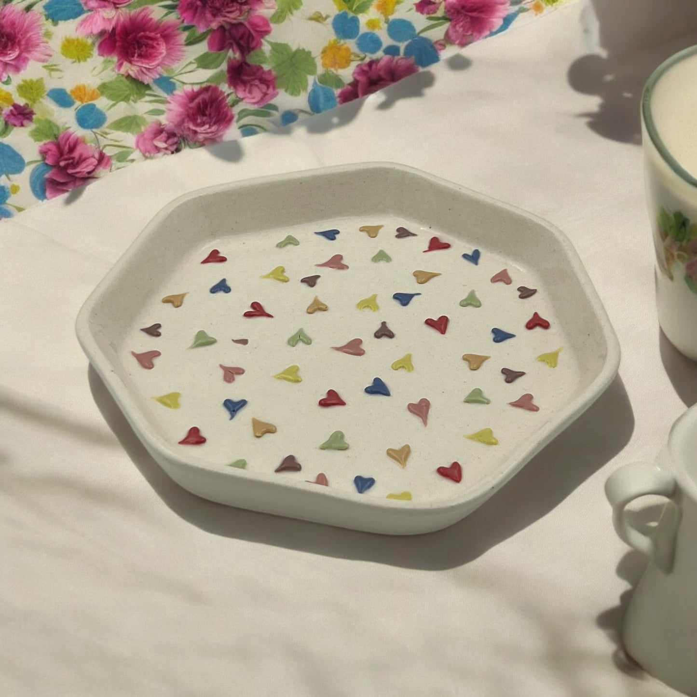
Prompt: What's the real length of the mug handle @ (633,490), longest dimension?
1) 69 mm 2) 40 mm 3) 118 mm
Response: 2) 40 mm

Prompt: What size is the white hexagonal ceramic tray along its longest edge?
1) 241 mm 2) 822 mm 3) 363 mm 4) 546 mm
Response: 1) 241 mm

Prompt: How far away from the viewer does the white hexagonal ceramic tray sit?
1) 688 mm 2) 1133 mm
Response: 1) 688 mm

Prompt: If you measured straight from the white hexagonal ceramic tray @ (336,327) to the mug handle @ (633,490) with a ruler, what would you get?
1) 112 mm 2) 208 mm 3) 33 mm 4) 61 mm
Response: 2) 208 mm

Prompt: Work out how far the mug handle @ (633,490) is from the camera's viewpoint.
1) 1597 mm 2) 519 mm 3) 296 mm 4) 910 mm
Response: 2) 519 mm

